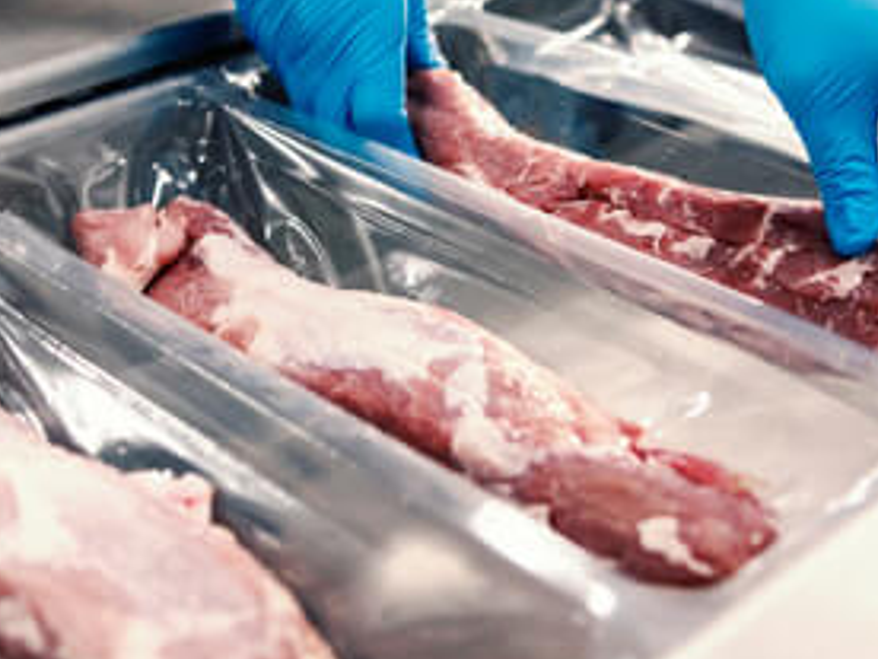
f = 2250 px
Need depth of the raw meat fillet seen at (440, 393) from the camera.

80.0 cm

